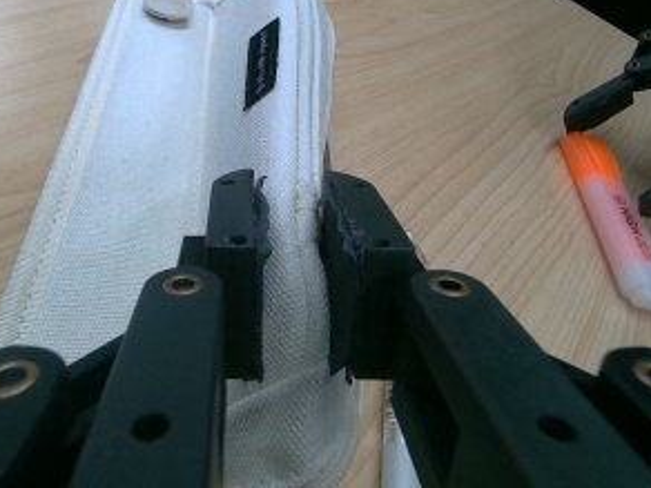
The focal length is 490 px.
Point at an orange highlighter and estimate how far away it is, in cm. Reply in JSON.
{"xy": [643, 277], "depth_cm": 23.5}
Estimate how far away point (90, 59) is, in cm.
24.7
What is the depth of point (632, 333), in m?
0.227
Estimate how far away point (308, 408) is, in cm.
9.8
